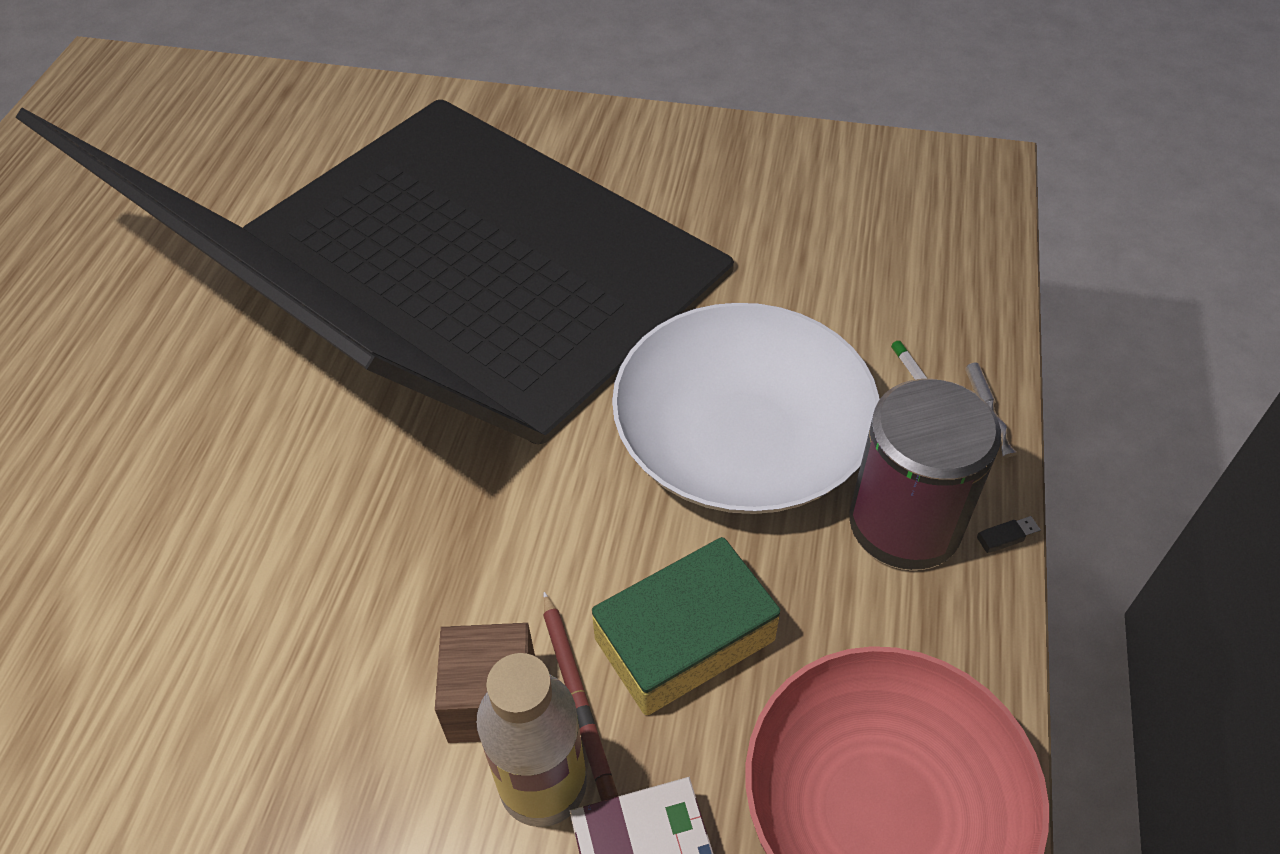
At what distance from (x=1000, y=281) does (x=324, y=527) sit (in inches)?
21.31

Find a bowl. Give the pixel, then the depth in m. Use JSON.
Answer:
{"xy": [745, 407], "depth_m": 0.783}

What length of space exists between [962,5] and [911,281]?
188.9 centimetres

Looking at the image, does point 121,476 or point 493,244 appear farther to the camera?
point 493,244

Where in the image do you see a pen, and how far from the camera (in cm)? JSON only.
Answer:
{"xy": [581, 701], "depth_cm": 64.3}

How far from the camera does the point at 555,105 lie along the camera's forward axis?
1008mm

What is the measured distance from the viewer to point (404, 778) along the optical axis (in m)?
0.627

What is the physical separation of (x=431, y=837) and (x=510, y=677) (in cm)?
14.8

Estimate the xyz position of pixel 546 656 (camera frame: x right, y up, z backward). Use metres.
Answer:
(-0.057, -0.140, -0.672)

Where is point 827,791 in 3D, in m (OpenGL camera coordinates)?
(0.105, -0.204, -0.614)

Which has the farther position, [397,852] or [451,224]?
[451,224]

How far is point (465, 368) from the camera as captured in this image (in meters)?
0.799

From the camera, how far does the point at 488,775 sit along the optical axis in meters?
0.627

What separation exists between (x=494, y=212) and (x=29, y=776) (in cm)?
51.9

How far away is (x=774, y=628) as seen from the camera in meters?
0.658

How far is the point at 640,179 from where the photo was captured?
94.3 cm

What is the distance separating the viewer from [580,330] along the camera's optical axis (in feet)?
2.687

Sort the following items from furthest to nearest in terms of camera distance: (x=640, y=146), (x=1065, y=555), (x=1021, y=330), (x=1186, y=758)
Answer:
(x=1065, y=555)
(x=1186, y=758)
(x=640, y=146)
(x=1021, y=330)

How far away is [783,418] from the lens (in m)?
0.776
